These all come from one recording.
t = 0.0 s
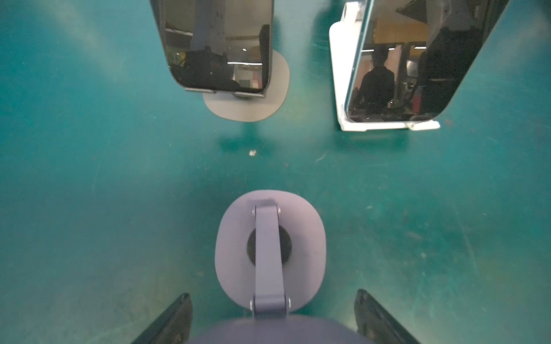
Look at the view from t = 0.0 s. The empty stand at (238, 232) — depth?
14.7 cm
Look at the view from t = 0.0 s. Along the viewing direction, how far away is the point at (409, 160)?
15.5 cm
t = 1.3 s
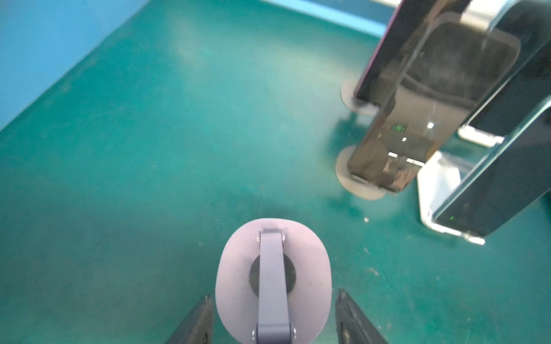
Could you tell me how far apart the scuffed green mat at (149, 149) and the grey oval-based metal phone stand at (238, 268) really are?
21.7 cm
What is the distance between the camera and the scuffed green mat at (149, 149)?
26.0 cm
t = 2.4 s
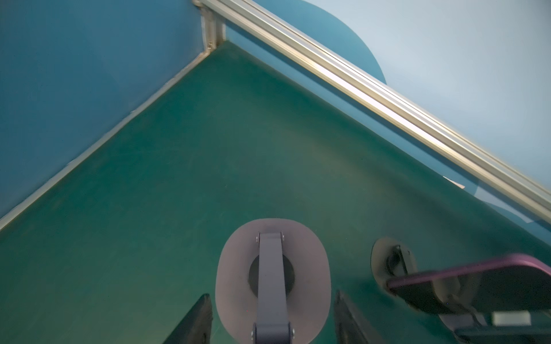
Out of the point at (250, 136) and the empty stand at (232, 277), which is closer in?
the empty stand at (232, 277)
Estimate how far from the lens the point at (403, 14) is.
27.0 cm
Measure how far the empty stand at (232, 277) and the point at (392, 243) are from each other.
29.4 cm
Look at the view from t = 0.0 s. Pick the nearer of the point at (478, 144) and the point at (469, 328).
the point at (469, 328)
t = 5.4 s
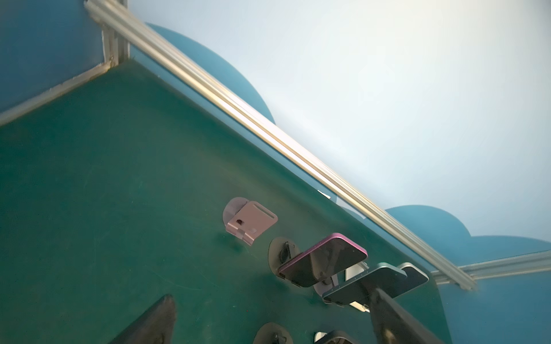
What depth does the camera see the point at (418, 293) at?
61.4 cm
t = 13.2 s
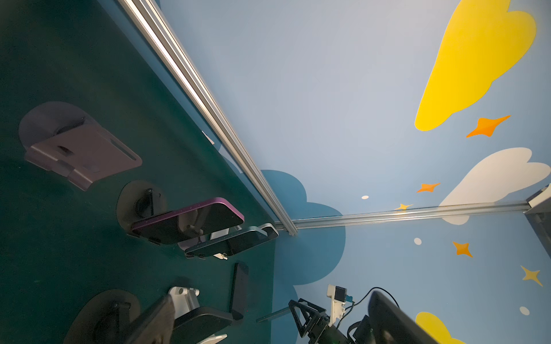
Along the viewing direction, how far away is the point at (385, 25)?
29.6 cm
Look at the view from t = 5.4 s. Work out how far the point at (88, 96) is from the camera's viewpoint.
33.2 cm
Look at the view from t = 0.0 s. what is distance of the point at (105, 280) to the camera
14.5 cm
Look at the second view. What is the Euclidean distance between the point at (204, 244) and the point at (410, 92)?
24.7 cm
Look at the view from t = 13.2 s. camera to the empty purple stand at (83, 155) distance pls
20.0 cm
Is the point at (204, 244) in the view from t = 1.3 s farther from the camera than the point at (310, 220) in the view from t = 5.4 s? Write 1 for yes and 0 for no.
0
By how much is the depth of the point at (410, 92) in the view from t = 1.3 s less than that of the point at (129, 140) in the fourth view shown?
16.7 cm
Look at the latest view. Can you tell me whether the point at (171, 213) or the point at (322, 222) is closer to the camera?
the point at (171, 213)
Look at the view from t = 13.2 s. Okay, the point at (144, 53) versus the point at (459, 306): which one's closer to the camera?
the point at (144, 53)
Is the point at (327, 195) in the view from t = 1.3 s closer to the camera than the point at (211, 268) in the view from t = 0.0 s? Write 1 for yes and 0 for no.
0
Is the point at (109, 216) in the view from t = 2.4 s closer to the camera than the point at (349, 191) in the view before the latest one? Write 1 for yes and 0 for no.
1
